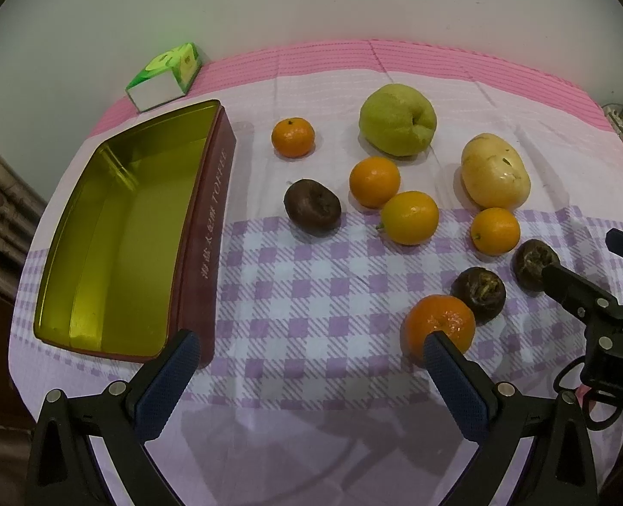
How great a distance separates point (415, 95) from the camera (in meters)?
0.177

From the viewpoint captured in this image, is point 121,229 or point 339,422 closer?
point 339,422

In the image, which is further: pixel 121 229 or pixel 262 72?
pixel 262 72

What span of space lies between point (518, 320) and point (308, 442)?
16.6cm

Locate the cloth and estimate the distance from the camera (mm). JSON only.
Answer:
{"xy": [310, 290], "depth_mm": 173}

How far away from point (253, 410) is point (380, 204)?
16.4 cm

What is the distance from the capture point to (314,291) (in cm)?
17.2

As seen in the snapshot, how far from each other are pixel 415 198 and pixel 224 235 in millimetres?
144

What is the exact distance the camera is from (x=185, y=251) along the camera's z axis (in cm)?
14.1

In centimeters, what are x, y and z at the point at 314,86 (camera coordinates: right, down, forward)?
(0.4, -21.3, 28.9)

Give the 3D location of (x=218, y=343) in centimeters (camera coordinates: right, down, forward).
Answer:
(-6.3, 6.1, 16.3)

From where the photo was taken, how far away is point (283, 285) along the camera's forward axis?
176 mm

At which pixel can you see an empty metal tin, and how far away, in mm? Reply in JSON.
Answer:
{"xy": [116, 239], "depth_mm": 213}

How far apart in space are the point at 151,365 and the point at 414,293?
153 millimetres

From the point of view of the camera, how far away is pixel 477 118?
241mm

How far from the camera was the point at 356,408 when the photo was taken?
0.448ft

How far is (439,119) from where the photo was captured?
0.790 ft

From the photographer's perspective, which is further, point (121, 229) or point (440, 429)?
point (121, 229)

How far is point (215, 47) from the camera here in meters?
0.360
